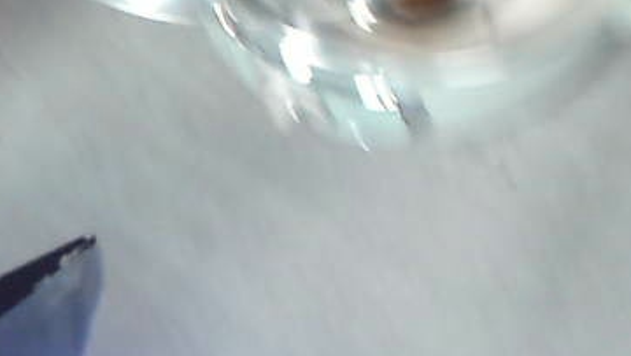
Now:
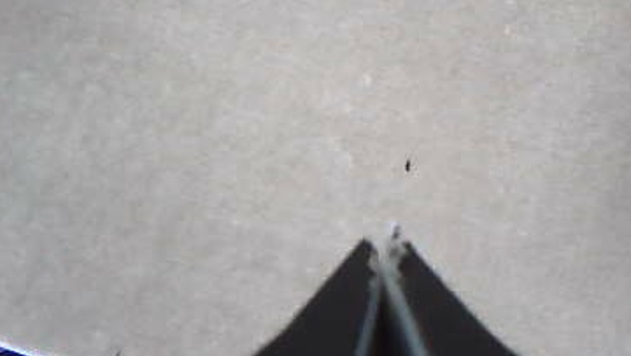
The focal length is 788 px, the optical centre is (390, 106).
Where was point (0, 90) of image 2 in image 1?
[227, 294]
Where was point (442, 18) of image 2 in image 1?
out of view
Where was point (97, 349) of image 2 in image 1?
out of view
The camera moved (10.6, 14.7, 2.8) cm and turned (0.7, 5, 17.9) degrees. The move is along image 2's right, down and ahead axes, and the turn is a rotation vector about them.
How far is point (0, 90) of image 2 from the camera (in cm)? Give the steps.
Same point in image 1: (227, 294)
Lens distortion: small
Corrected for the turn = (227, 294) rotated by (-0.7, -5, -17.9) degrees = (224, 360)
Parallax in y = 360 - 90 = 270 px
Pixels from centre = 360 - 106 = 254 px
Depth = (focal length * move down - pixels from centre * move ahead) / parallax = (788 * 14.7 - 254 * 2.8) / 270 = (11583.6 - 711.2) / 270 = 10872.4 / 270 = 40.3 cm
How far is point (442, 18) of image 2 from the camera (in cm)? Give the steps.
Same point in image 1: out of view, so can't triangulate
Estimated depth ~ 41.0 cm
